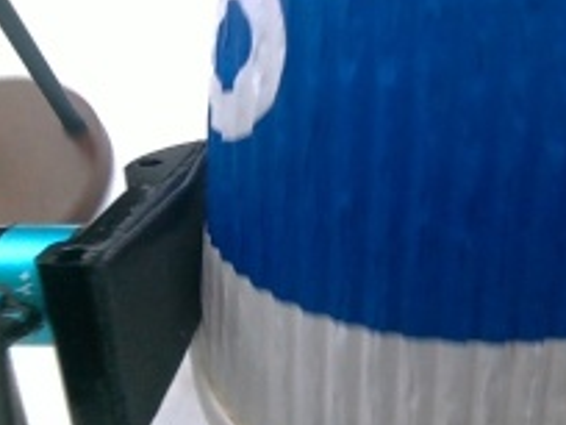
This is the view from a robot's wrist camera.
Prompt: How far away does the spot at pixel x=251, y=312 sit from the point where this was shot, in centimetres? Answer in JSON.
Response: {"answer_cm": 7.2}

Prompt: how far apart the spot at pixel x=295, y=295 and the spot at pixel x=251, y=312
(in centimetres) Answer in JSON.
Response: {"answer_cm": 0.8}

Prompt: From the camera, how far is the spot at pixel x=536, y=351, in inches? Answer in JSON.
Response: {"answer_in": 2.3}

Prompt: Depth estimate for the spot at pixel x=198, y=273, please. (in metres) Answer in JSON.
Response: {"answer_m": 0.087}

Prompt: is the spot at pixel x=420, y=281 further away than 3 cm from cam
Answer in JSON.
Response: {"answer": true}

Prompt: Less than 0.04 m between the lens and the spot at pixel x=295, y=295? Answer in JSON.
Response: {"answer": false}

